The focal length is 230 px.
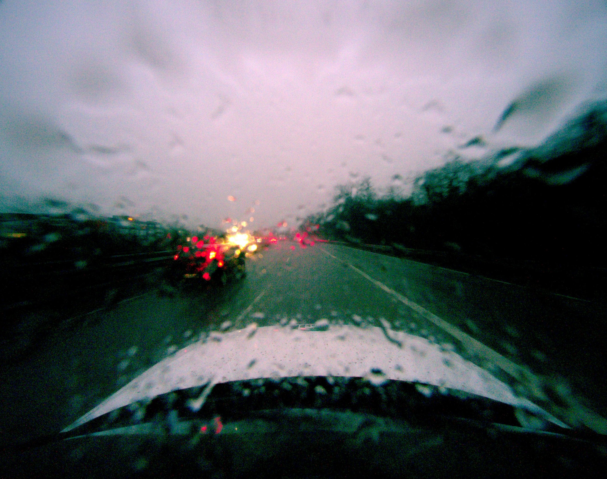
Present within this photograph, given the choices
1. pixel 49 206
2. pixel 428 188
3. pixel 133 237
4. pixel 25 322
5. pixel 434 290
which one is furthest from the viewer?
pixel 428 188

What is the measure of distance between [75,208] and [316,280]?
31627 millimetres

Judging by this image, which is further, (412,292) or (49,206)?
(49,206)

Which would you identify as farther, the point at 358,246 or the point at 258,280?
the point at 358,246

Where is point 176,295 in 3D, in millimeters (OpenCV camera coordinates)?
(-3285, 1407, 5668)

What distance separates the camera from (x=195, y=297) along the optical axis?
5922mm

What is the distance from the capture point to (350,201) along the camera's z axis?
62996mm

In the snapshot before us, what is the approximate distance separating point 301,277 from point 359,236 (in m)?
26.0

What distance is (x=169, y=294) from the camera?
222 inches

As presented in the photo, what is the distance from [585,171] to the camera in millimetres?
9182

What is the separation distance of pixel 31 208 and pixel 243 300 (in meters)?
29.2

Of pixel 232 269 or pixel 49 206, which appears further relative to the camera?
pixel 49 206

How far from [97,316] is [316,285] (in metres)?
5.48

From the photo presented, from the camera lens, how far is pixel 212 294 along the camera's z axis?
652 cm

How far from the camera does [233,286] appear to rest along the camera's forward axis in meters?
7.57

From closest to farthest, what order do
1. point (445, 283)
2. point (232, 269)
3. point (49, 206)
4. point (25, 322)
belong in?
point (25, 322), point (445, 283), point (232, 269), point (49, 206)

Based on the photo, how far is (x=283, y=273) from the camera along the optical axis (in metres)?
10.2

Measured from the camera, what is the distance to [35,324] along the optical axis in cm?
450

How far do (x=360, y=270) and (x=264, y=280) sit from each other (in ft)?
15.1

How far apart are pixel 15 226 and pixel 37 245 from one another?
216 centimetres

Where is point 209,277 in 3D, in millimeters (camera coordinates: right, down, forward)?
(-2762, 1113, 6415)

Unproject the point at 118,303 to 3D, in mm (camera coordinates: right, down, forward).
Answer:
(-4410, 1495, 5285)

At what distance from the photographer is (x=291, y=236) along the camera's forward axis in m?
74.0
